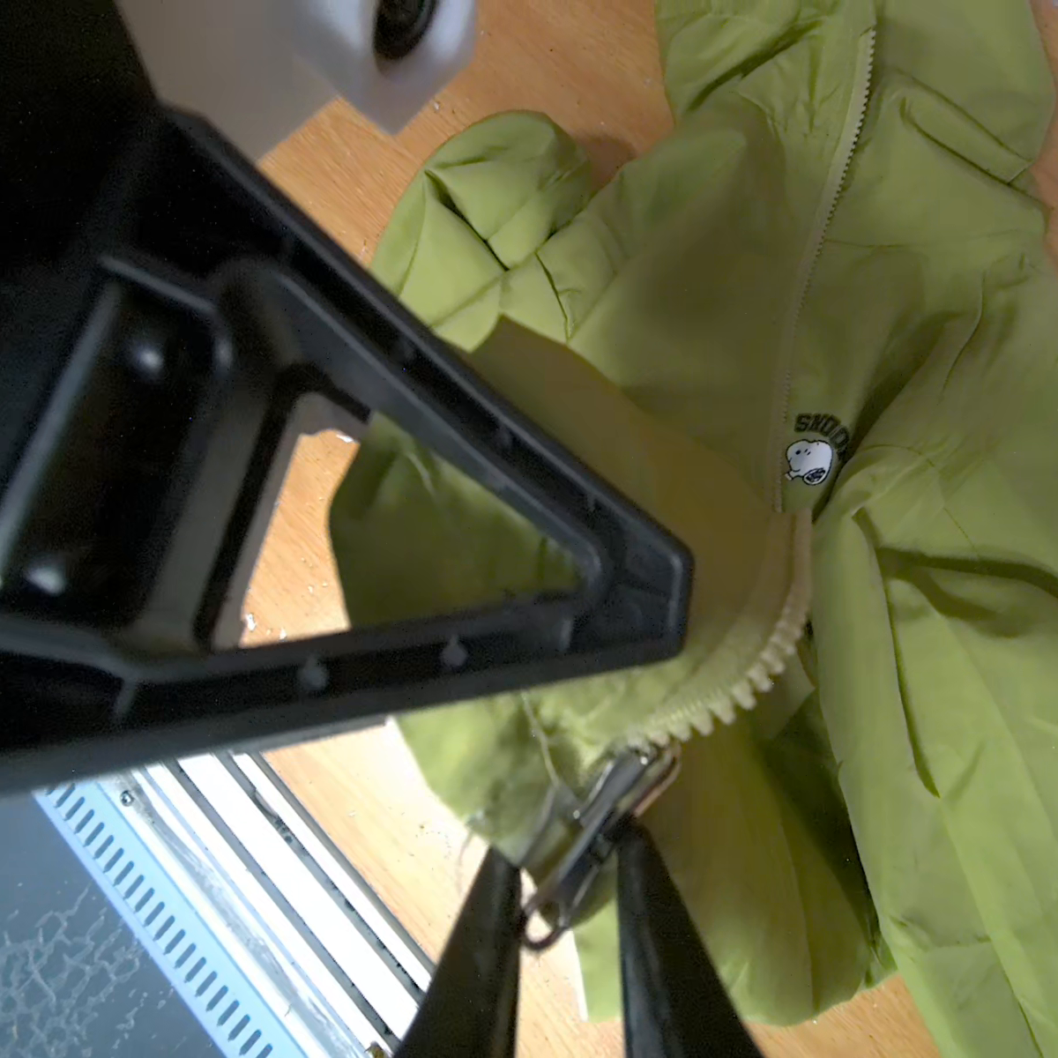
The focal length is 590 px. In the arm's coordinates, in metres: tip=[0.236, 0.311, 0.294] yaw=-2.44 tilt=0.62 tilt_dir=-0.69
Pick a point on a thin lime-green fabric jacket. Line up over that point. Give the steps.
Thin lime-green fabric jacket: at (971, 806)
Where the gripper would land: (555, 860)
Error right in the picture ≈ 0.179 m
Error up in the picture ≈ -0.054 m, ignoring height (the point only appears above the landing spot because of the viewpoint)
Picture right, in the arm's axes = (cos(yaw), sin(yaw)) = (cos(-2.44), sin(-2.44)) = (-0.764, -0.645)
Picture up, in the arm's axes = (-sin(yaw), cos(yaw)) = (0.645, -0.764)
Move = error right × picture right + error up × picture up = 0.179 × (-0.764, -0.645) + (-0.054) × (0.645, -0.764) = (-0.172, -0.074) m
Target = tip + move = (0.236, 0.311) + (-0.172, -0.074) = (0.064, 0.237) m
Distance to move = √((-0.172)² + (-0.074)²) = 0.187 m
Lined up already (within 0.02 m)? 0.187 ≥ 0.02, so no
